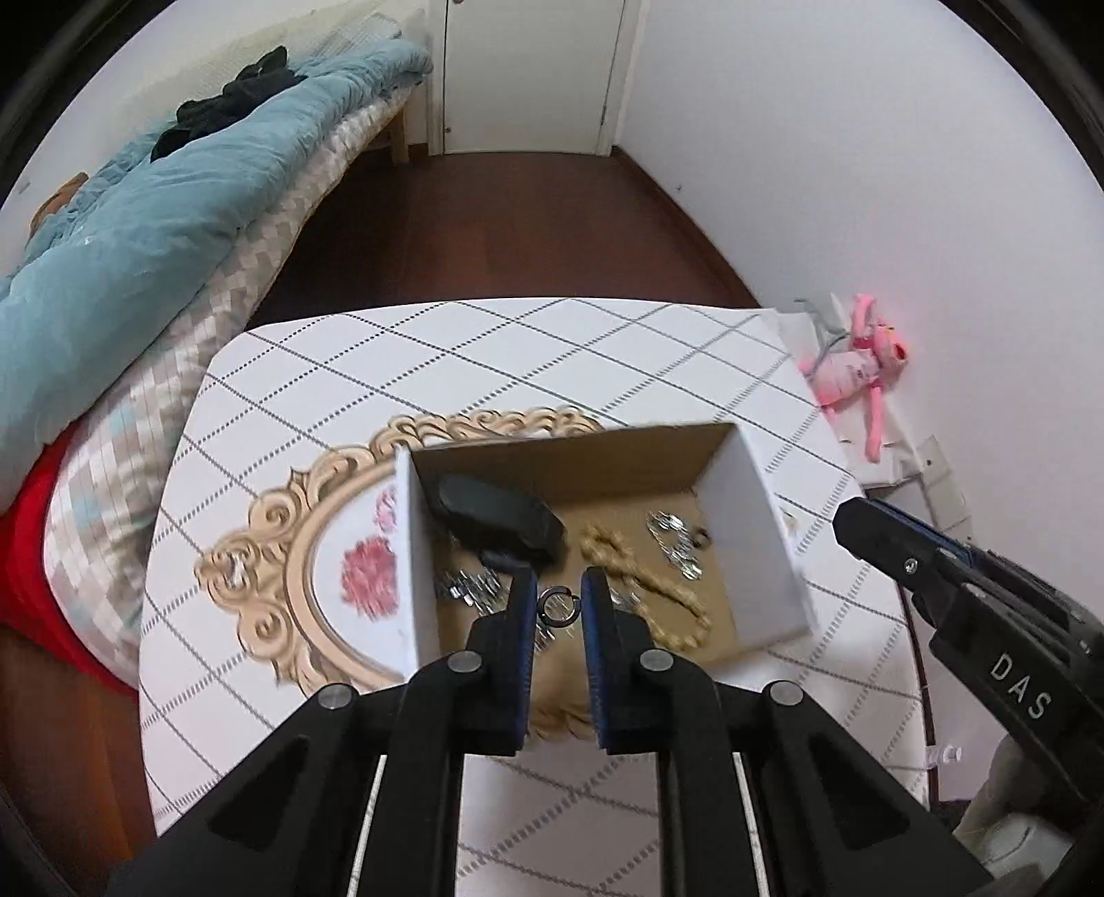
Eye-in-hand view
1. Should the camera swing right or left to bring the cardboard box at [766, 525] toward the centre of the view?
right
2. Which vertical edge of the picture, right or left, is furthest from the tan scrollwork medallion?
right
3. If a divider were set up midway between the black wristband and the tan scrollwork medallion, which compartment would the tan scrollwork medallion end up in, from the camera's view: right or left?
left
